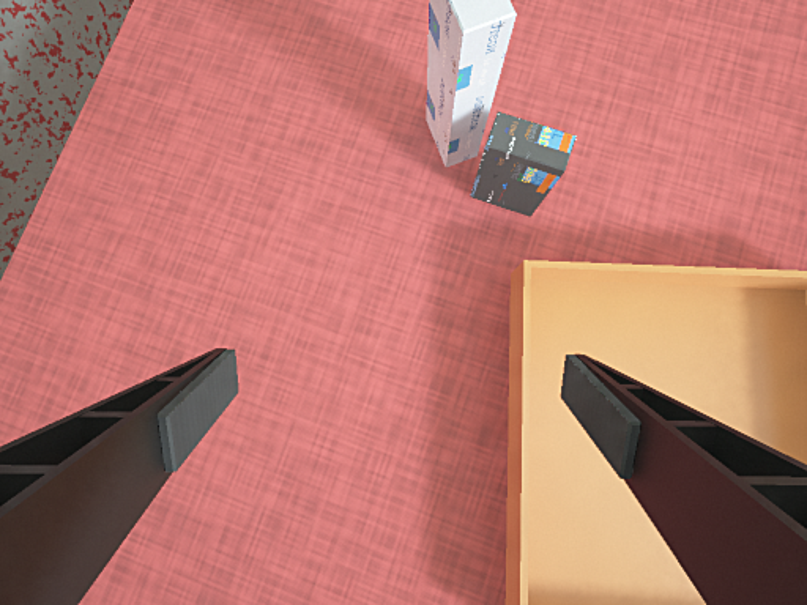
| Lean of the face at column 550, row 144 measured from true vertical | 90 deg |
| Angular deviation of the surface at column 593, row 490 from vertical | 90 deg |
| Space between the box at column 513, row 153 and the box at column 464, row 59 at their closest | 1.0 cm |
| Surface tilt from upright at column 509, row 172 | 0 deg |
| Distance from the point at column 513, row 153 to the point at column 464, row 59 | 5.2 cm |
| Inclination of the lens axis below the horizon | 82 deg |
